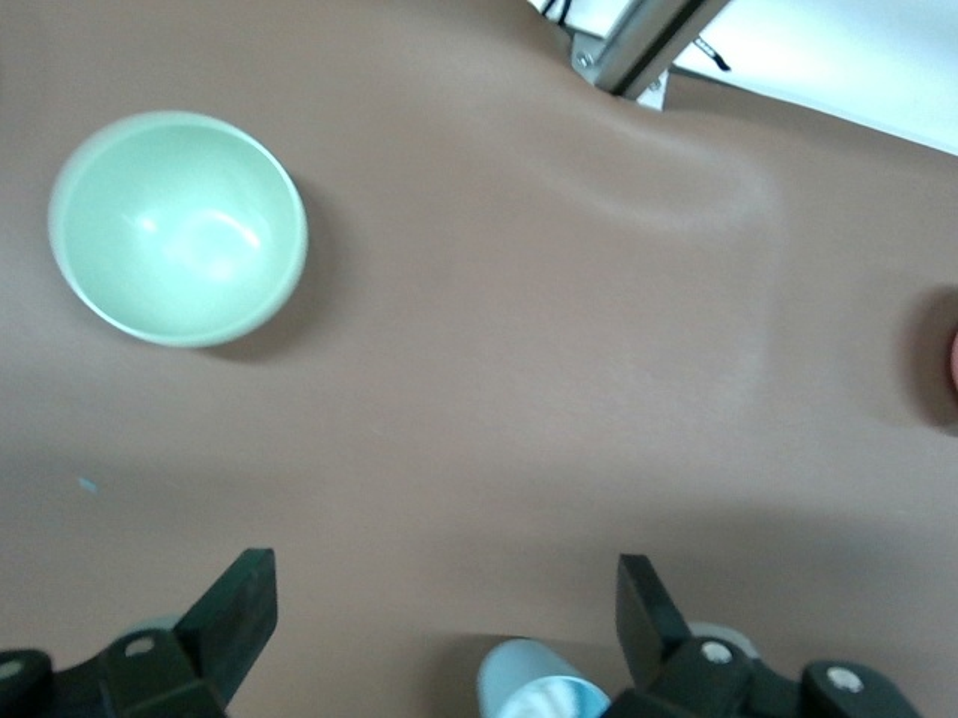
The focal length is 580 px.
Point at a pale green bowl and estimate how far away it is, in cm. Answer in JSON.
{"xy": [177, 217], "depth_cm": 37.1}
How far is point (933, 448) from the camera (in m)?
0.49
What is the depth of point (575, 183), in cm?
43.6
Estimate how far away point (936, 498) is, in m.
0.49
